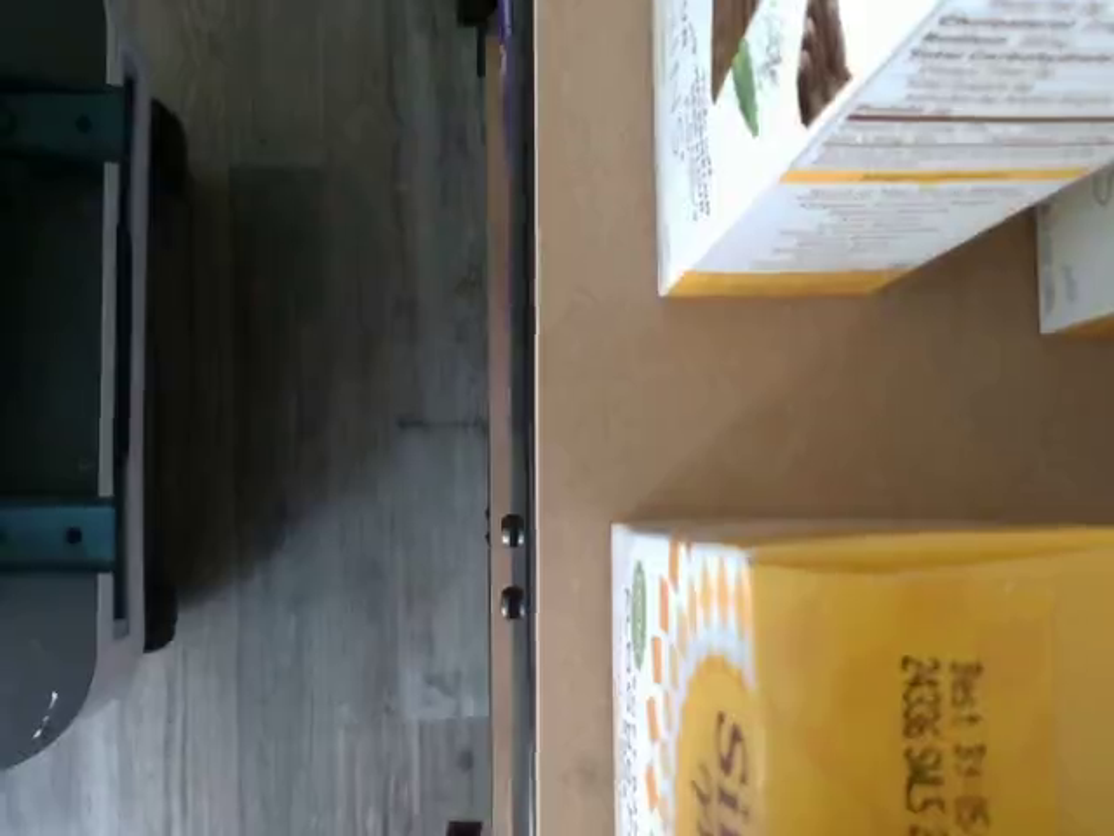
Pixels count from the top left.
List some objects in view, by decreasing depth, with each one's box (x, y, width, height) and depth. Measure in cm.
white box: [1037, 169, 77, 167], 24.1 cm
white box: [654, 0, 460, 296], 14.3 cm
yellow box: [613, 524, 501, 312], 11.2 cm

